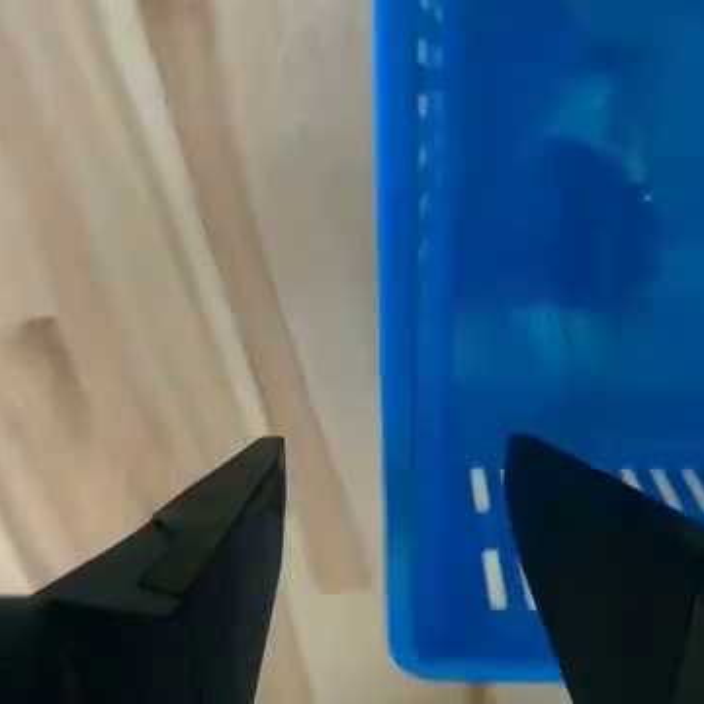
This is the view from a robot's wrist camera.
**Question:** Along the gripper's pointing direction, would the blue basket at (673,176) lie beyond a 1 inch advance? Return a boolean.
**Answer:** True

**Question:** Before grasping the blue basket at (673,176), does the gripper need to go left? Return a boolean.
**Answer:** False

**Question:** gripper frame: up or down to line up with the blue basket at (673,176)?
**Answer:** Up

